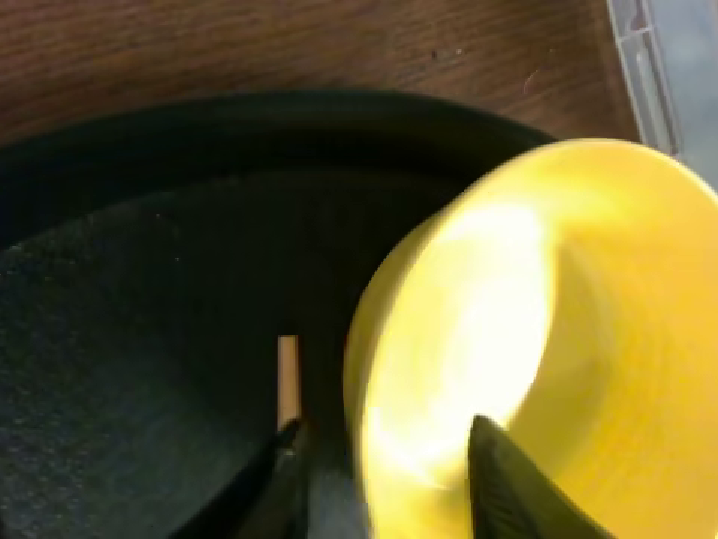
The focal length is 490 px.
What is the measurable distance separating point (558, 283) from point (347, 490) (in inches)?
3.51

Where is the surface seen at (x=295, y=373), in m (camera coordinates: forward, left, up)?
(0.134, 0.017, -0.028)

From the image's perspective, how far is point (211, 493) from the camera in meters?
0.129

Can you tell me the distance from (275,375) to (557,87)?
130 mm

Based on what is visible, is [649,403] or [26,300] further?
[649,403]

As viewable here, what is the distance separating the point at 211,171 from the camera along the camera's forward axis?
12.0 centimetres

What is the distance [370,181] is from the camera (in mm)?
136

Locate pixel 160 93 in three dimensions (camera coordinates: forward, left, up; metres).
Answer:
(0.123, 0.049, 0.043)

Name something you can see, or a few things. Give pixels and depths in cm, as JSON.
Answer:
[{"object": "bowl", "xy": [588, 313], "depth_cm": 14.8}]

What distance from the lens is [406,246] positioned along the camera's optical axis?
133 millimetres

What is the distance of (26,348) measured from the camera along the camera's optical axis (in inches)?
4.48

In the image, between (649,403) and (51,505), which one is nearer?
(51,505)

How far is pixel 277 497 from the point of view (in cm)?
7.1

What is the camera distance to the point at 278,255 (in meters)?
0.130

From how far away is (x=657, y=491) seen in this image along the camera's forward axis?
0.435ft

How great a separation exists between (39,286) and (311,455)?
0.261ft
